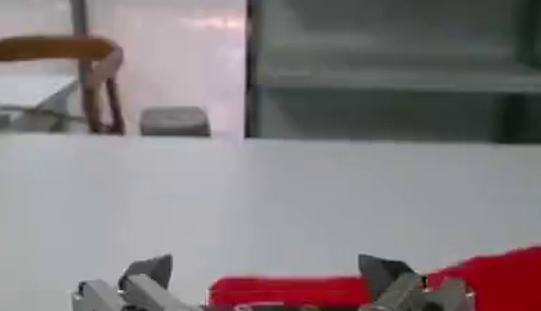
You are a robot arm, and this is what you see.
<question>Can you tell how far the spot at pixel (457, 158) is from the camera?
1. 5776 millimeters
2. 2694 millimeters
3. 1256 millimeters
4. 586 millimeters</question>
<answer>4</answer>
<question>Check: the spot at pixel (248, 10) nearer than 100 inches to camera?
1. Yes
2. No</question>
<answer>1</answer>
